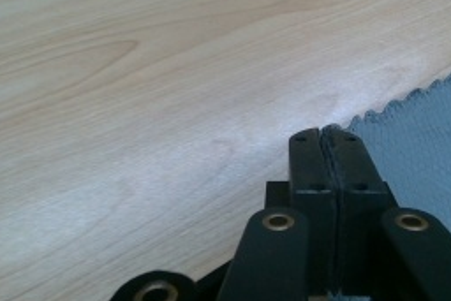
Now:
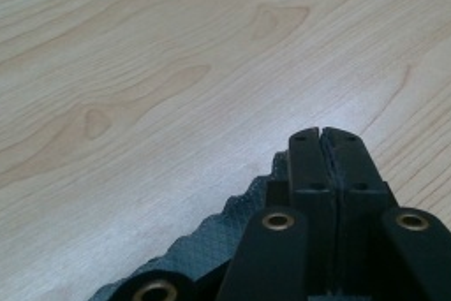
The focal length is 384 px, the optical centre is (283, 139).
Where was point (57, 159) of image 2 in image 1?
[311, 2]
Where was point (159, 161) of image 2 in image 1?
[394, 17]
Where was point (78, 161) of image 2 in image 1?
[329, 6]
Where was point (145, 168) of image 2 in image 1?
[383, 21]
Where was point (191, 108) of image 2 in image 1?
out of view
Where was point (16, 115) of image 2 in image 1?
out of view
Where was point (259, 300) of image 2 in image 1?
on the gripper
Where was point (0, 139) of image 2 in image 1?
out of view
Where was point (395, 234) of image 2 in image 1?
on the gripper
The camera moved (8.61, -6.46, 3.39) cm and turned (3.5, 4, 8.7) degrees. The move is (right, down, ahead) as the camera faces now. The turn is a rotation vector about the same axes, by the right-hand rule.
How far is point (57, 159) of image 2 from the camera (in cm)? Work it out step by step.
Match in image 1: (311, 2)
Lens distortion: small
With the camera's turn undone = (311, 2) rotated by (-3.5, -4, -8.7) degrees = (265, 27)
Parallax in x = 265 - 57 = 208 px
Pixels from centre = 265 - 283 = -18 px
Depth = (focal length * move right - pixels from centre * move ahead) / parallax = (384 * 8.61 - (-18) * 3.39) / 208 = (3306.24 - (-61.02)) / 208 = 3367.26 / 208 = 16.2 cm
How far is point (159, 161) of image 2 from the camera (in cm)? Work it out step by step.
Match in image 1: (394, 17)
Lens distortion: small
With the camera's turn undone = (394, 17) rotated by (-3.5, -4, -8.7) degrees = (347, 31)
Parallax in x = 347 - 159 = 188 px
Pixels from centre = 347 - 283 = 64 px
Depth = (focal length * move right - pixels from centre * move ahead) / parallax = (384 * 8.61 - 64 * 3.39) / 188 = (3306.24 - 216.96) / 188 = 3089.28 / 188 = 16.4 cm
